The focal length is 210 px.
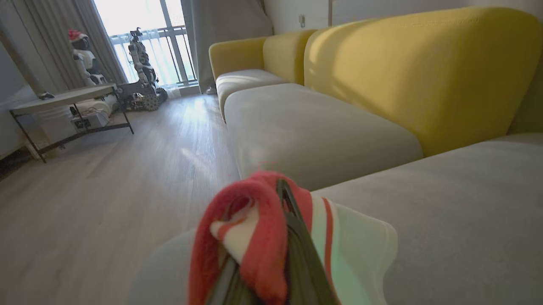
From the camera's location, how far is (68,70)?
264.2cm

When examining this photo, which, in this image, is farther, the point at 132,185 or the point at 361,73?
the point at 132,185

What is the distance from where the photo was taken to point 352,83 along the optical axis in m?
0.955

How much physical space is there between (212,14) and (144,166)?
239.8cm

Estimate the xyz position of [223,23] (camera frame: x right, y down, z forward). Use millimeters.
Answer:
(-641, -1740, 2825)

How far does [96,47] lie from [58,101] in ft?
5.290

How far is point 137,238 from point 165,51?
3152 millimetres

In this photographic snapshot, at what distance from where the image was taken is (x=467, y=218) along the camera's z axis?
1.062ft

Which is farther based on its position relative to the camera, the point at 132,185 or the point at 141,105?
the point at 141,105

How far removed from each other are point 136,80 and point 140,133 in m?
1.448

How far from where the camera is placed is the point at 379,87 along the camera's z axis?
799 mm

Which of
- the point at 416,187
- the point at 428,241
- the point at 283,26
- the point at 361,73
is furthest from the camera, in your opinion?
the point at 283,26

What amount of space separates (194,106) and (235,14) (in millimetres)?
1393

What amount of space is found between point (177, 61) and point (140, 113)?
3.609 feet

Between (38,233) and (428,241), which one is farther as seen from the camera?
(38,233)

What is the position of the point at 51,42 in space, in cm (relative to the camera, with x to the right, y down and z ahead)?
(-270.5, -135.2, 246.0)

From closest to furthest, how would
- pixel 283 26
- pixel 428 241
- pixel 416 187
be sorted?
pixel 428 241 → pixel 416 187 → pixel 283 26

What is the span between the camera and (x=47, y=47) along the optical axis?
2457mm

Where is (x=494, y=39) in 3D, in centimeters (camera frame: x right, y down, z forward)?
(54.0, -27.4, 48.1)

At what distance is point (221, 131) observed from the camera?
1768 mm

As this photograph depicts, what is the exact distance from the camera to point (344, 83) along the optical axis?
102.1cm

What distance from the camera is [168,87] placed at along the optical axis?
126.95 inches

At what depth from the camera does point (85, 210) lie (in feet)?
3.489
